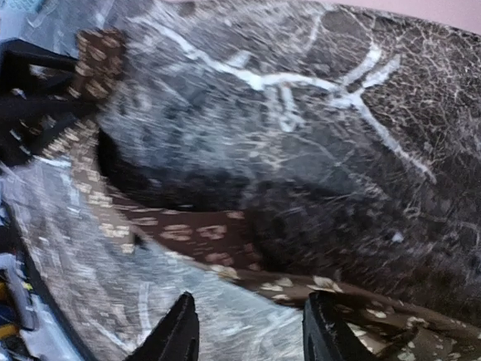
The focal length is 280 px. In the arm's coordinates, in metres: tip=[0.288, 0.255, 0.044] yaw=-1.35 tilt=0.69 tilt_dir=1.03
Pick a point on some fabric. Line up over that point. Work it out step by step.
Fabric: at (399, 331)
Spot straight below the gripper: (279, 284)
Offset right in the image ≈ 0.052 m
Offset up in the image ≈ -0.018 m
Image right, in the arm's axes = (cos(yaw), sin(yaw)) = (cos(-1.35), sin(-1.35)) = (0.219, -0.976)
Image up, in the arm's axes = (-sin(yaw), cos(yaw)) = (0.976, 0.219)
Move = offset right × image right + offset up × image up = 0.052 × (0.219, -0.976) + (-0.018) × (0.976, 0.219) = (-0.006, -0.055) m
Goal = tip + move = (0.288, 0.255) + (-0.006, -0.055) = (0.282, 0.200) m
Length of the move = √((-0.006)² + (-0.055)²) = 0.055 m
Lined up to begin with (within 0.02 m)? 0.055 ≥ 0.02, so no
